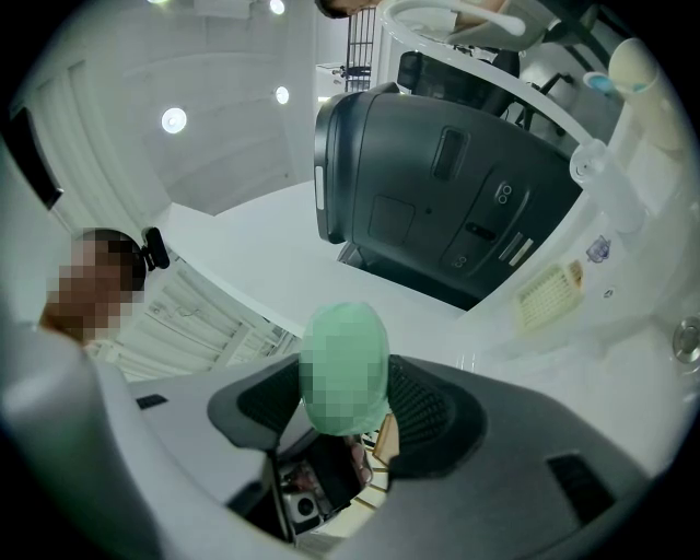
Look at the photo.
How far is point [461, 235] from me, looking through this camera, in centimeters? 40.2
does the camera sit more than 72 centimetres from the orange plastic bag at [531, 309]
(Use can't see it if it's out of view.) can't see it
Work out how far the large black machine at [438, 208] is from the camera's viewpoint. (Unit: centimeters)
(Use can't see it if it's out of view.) 38.2
